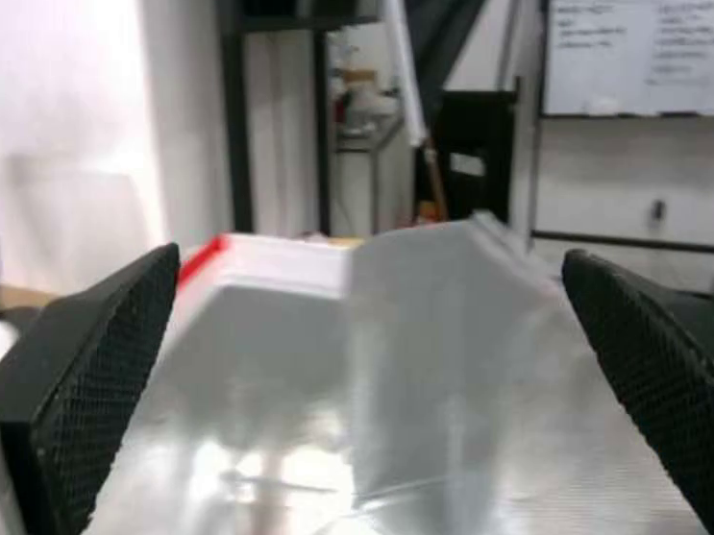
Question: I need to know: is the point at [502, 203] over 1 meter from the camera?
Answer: Yes.

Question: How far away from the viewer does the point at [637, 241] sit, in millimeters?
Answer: Roughly 2553 millimeters.

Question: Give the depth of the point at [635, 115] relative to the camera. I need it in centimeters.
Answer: Estimated at 215 centimeters.

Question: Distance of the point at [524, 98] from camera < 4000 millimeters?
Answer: Yes.

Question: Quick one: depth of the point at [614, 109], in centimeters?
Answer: Maybe 215 centimeters.

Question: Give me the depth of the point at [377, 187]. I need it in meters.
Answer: Looks like 1.91 meters.

